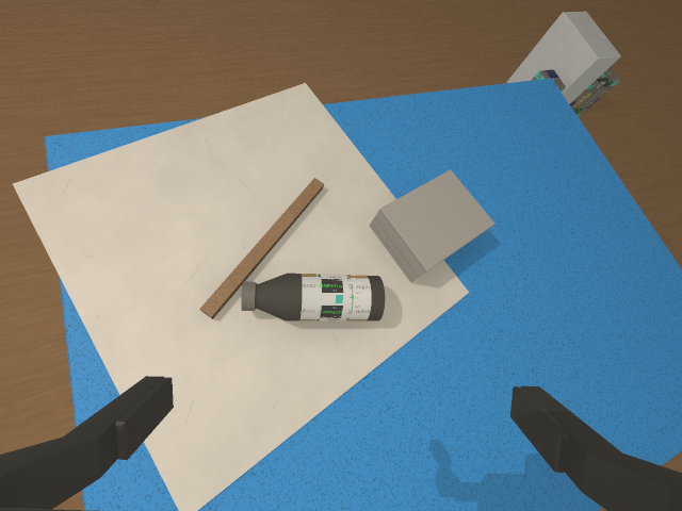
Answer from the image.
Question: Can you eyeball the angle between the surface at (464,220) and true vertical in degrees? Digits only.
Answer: 90

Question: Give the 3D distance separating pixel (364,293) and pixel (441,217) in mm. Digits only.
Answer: 143

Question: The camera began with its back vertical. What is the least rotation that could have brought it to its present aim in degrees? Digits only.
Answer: 66

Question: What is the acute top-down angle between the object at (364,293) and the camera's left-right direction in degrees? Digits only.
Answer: 2

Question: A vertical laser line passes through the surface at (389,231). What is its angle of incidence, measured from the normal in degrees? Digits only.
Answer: 89

